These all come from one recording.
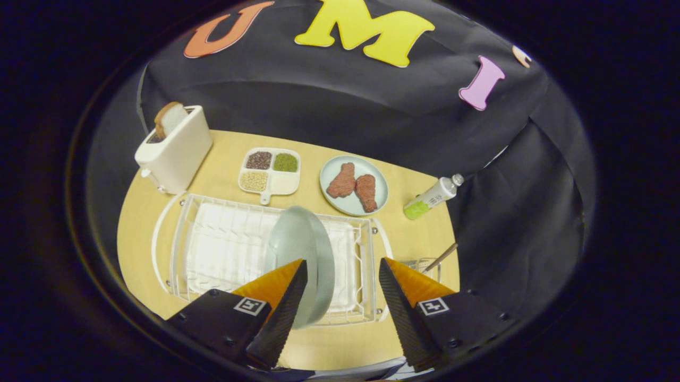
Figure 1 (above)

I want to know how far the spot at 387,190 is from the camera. about 48.9 centimeters
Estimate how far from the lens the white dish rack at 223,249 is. about 27.1 centimeters
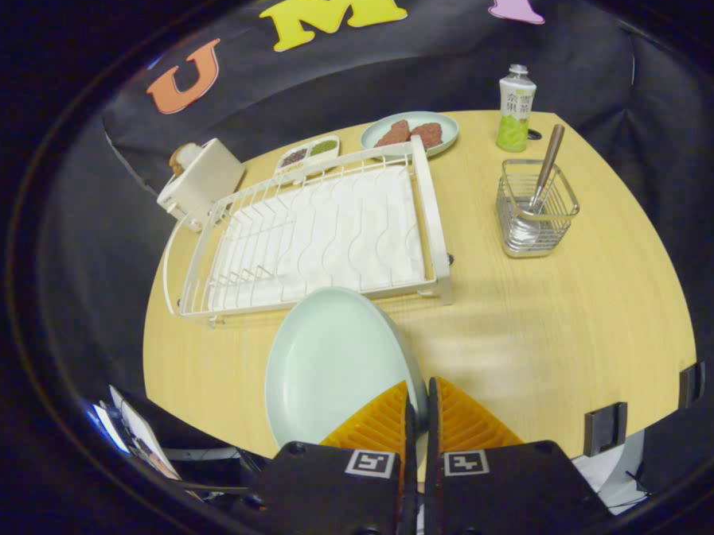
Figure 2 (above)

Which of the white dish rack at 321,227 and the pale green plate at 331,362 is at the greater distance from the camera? the white dish rack
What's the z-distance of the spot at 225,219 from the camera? about 52.3 centimeters
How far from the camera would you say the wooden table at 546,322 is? about 21.5 centimeters
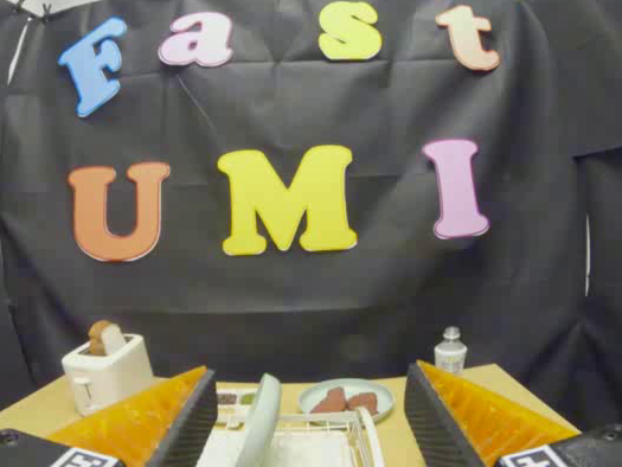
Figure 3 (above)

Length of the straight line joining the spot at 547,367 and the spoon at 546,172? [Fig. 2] about 25.1 centimeters
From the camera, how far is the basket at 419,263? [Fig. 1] about 40.5 centimeters
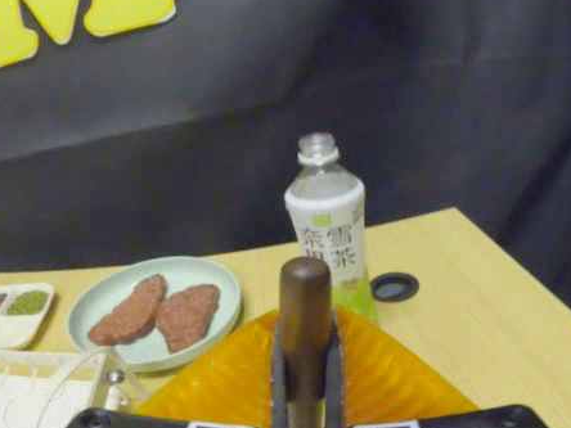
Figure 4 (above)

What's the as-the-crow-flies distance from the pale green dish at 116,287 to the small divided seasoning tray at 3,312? about 18.0 centimeters
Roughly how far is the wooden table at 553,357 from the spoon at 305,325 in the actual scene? about 30.3 centimeters
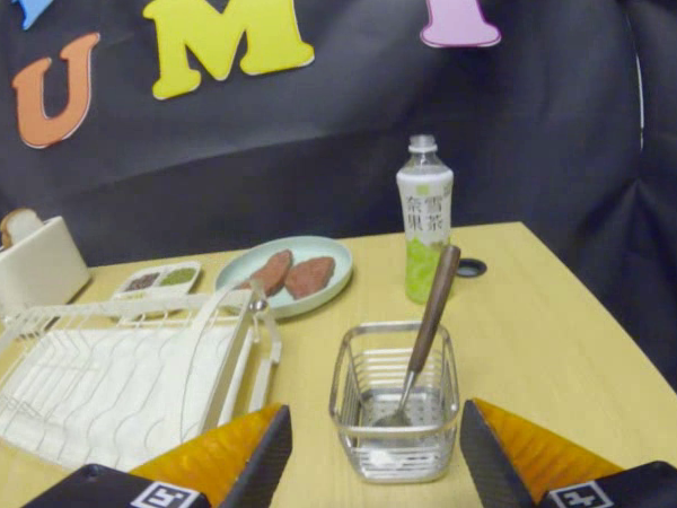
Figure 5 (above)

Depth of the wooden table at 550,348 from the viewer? about 30.8 centimeters
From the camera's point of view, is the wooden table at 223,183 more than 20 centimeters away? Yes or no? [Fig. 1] yes
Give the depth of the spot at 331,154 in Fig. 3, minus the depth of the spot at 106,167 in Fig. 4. 37.8 centimeters
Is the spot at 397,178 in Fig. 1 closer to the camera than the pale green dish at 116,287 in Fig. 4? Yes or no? no
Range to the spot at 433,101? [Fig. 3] about 96.0 centimeters
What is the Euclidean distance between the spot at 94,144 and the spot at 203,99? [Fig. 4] about 18.6 centimeters
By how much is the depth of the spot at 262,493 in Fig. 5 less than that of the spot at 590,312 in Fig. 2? 10.5 centimeters
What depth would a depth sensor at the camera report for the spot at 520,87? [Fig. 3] about 94.8 centimeters
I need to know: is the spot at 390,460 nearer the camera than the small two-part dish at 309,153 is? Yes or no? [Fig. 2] yes
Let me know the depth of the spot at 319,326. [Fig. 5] about 40.7 centimeters
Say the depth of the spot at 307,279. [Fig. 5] about 48.0 centimeters
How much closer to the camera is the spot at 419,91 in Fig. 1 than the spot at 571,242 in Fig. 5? 28.8 centimeters
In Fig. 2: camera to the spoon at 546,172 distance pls about 20.9 centimeters
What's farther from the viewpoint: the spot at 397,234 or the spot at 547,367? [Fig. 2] the spot at 397,234
